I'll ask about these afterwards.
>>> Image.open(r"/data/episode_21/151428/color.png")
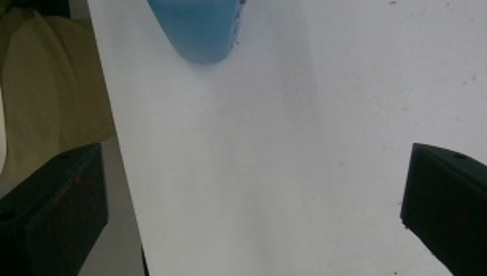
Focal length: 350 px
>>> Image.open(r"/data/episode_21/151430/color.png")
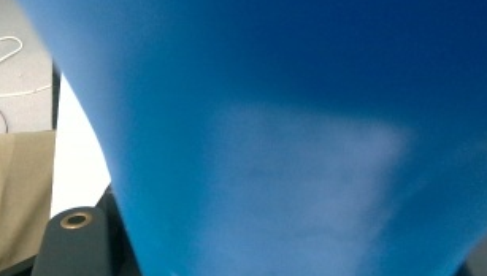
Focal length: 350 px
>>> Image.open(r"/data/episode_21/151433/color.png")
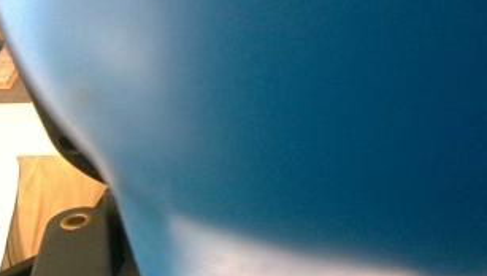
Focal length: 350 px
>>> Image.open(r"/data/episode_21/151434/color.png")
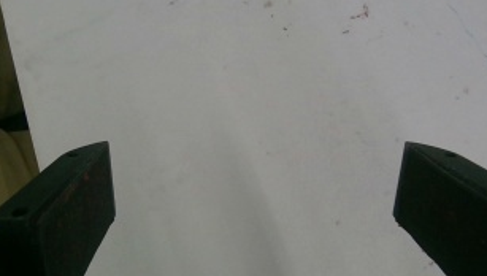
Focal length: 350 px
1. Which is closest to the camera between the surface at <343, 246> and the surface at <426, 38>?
surface at <343, 246>
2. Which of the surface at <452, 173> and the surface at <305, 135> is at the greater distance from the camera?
surface at <305, 135>
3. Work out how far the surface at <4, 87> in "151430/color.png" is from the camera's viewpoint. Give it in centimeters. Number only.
127.3
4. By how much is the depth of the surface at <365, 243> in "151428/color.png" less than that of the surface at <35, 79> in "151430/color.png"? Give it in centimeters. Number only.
103.3
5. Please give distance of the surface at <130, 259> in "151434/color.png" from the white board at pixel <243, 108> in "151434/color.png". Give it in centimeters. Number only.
11.7
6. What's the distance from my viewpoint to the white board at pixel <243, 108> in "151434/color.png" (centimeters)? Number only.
22.7
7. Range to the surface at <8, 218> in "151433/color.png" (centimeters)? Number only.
32.2
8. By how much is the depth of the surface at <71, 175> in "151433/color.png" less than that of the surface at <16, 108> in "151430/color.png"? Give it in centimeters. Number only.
82.0
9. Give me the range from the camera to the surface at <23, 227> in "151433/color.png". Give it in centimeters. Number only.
33.1
